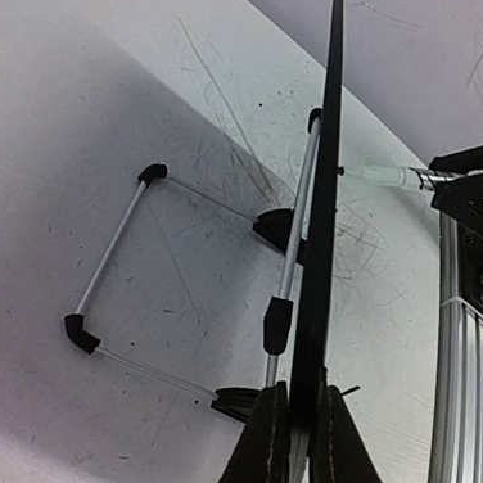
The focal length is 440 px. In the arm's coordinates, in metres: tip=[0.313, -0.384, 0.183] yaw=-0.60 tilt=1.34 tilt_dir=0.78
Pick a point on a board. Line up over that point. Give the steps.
Board: pixel (325, 199)
Going straight down, the gripper lands at: (103, 461)
Offset right in the picture ≈ -0.013 m (measured parallel to the ground, though from here the point appears right of the landing spot)
Offset up in the picture ≈ 0.041 m
Picture right, in the arm's axes = (cos(yaw), sin(yaw)) = (cos(-0.60), sin(-0.60)) = (0.825, -0.565)
Picture up, in the arm's axes = (-sin(yaw), cos(yaw)) = (0.565, 0.825)
Move = offset right × picture right + offset up × picture up = -0.013 × (0.825, -0.565) + 0.041 × (0.565, 0.825) = (0.012, 0.041) m
Target = tip + move = (0.313, -0.384) + (0.012, 0.041) = (0.325, -0.343) m
Distance to move = √(0.012² + 0.041²) = 0.043 m
Lined up before the move (within 0.02 m)? 0.043 ≥ 0.02, so no
